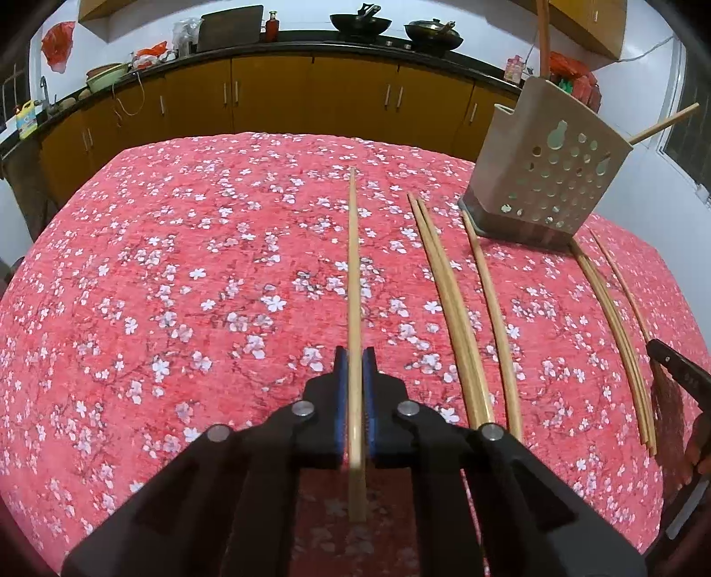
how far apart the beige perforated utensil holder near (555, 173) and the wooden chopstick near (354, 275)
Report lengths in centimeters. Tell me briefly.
Around 18.1cm, point to point.
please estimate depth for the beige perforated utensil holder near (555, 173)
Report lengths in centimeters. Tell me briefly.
Roughly 15.9cm from the viewpoint.
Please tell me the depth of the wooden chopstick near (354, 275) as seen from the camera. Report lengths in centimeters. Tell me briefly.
The depth is 15.6cm.
